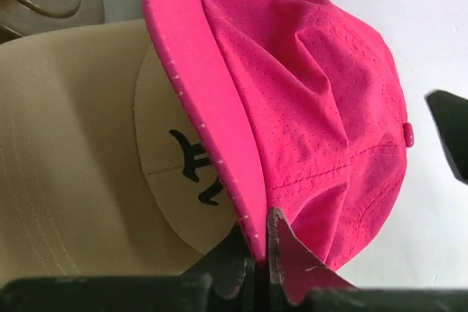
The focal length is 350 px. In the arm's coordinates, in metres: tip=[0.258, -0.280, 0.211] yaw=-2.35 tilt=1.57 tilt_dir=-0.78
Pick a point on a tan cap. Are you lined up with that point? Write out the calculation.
Tan cap: pixel (58, 161)
Going straight down, the gripper lands at: (262, 216)
Gap right in the image: about -0.058 m
Gap up in the image: about 0.013 m
Image right, in the arm's axes = (cos(yaw), sin(yaw)) = (cos(-2.35), sin(-2.35)) = (-0.703, -0.711)
Image up, in the arm's axes = (-sin(yaw), cos(yaw)) = (0.711, -0.703)
Move = gap right * image right + gap up * image up = -0.058 * (-0.703, -0.711) + 0.013 * (0.711, -0.703) = (0.050, 0.032) m
New position = tip + move = (0.258, -0.280) + (0.050, 0.032) = (0.308, -0.248) m
Distance to move = sqrt(0.050^2 + 0.032^2) = 0.059 m
Lined up (within 0.02 m)? 0.059 >= 0.02, so no
